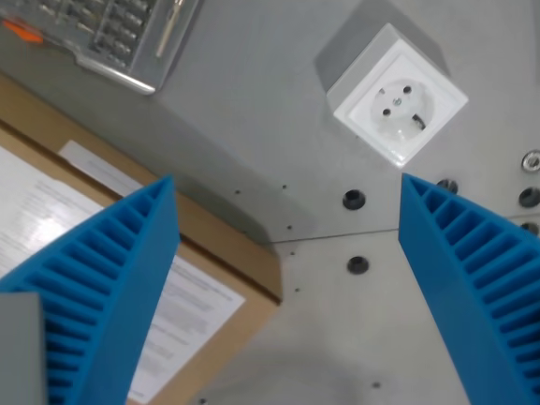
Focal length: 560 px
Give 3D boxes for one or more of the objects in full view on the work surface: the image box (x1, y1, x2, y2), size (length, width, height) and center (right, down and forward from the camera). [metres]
1. white power socket: [328, 23, 468, 168]; [0.063, 0.062, 0.048]; [0.081, -0.073, 0.373] m

